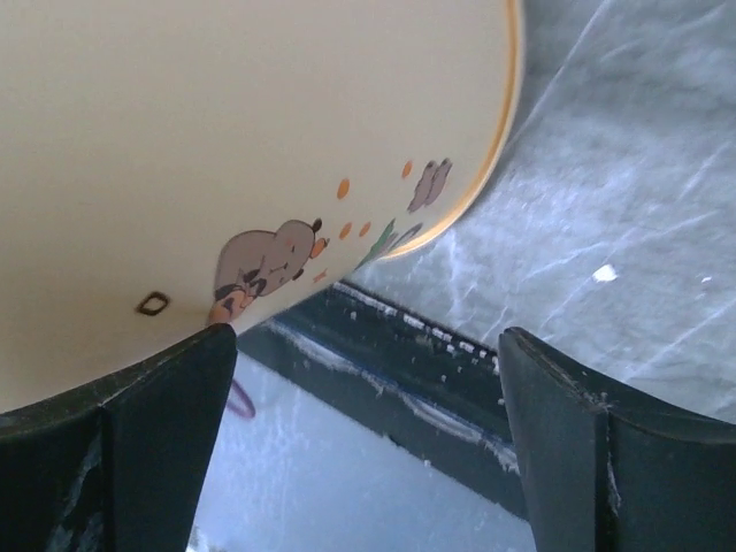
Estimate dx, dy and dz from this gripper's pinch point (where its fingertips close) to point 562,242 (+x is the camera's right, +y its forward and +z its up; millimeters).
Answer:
(101, 105, 36)

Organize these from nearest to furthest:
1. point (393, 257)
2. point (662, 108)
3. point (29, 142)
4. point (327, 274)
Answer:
point (29, 142)
point (327, 274)
point (662, 108)
point (393, 257)

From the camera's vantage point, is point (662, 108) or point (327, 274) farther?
point (662, 108)

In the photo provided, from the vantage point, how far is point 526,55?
23.0cm

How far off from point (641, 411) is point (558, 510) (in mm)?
32

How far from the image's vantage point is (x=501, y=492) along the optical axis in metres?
0.337

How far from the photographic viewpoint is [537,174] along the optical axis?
0.818ft

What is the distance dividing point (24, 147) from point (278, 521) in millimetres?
556

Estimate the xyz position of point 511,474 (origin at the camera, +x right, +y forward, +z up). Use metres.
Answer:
(0.094, 0.324, -0.131)

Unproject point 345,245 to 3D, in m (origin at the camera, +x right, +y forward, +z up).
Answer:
(-0.008, 0.179, 0.011)

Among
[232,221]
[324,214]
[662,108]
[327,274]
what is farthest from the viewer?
[662,108]

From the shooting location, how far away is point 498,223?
272mm

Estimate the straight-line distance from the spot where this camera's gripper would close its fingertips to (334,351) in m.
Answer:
0.243

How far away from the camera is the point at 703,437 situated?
60mm

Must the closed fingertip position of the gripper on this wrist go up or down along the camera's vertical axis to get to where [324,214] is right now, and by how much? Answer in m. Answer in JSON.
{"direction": "up", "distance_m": 0.037}

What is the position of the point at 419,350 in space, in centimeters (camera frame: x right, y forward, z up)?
(3.5, 33.8, -5.0)

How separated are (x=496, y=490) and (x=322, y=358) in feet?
0.524

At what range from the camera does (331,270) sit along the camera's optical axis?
18.6cm

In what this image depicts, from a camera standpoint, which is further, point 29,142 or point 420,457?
point 420,457

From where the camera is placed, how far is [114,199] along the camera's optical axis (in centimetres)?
10.0

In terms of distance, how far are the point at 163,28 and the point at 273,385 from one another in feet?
1.292

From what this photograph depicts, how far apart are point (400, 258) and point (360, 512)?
261mm

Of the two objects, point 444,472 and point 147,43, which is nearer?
point 147,43

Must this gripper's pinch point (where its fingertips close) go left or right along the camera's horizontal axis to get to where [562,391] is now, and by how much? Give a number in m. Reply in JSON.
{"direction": "right", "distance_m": 0.037}

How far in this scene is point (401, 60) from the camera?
0.153m

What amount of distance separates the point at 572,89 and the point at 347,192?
135 mm

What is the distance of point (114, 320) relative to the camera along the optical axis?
0.113 m
